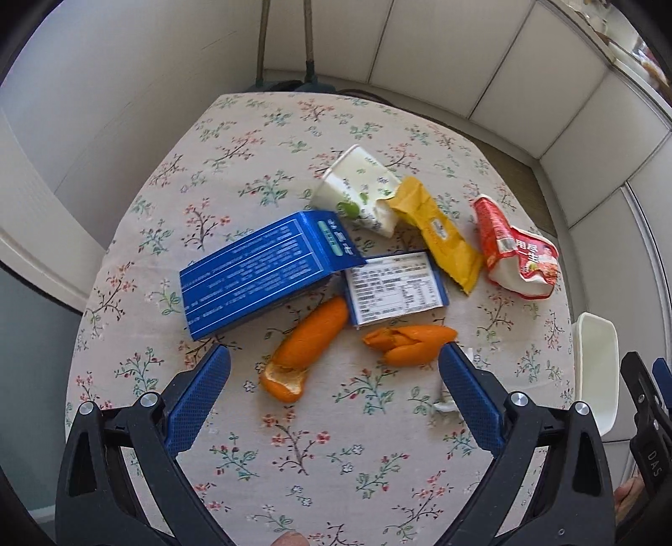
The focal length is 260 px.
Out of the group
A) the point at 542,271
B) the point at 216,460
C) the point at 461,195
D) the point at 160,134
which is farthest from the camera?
the point at 160,134

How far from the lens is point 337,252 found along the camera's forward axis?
0.191 metres

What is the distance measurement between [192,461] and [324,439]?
11.6 centimetres

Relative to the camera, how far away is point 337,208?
0.728 feet

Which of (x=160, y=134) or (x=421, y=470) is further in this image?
(x=160, y=134)

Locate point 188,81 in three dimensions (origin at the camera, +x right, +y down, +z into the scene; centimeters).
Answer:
(-32.6, -42.7, 38.3)

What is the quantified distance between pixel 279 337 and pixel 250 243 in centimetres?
7.9

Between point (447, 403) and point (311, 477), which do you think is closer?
point (311, 477)

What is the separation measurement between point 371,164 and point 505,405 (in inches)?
9.35

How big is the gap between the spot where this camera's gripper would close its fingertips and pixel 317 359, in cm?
8.1

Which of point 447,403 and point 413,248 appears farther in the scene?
point 413,248

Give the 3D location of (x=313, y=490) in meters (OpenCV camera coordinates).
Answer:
(-0.018, 0.176, 0.157)

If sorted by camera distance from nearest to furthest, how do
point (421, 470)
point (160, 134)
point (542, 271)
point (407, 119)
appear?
point (421, 470), point (542, 271), point (407, 119), point (160, 134)

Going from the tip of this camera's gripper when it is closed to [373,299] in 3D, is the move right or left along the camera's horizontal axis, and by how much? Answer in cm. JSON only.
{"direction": "right", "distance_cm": 3.1}

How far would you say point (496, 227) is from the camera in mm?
230

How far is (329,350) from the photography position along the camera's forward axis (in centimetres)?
20.7

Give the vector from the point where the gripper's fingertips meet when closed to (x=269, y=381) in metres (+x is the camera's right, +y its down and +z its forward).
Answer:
(-0.047, 0.042, 0.039)

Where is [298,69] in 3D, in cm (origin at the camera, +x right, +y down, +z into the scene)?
(-13.2, -73.1, 70.7)

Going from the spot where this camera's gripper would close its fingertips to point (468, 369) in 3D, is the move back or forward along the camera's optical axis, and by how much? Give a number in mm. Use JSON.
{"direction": "back", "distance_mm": 45}

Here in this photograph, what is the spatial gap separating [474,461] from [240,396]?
0.763ft

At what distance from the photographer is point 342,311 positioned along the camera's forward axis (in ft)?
0.661

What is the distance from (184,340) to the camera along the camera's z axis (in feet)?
0.617

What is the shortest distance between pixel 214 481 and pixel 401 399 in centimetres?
17.7

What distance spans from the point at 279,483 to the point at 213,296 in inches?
6.22

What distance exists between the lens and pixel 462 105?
2.392 feet

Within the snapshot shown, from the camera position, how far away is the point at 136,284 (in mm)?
194

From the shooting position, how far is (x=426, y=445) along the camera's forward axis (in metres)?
0.184
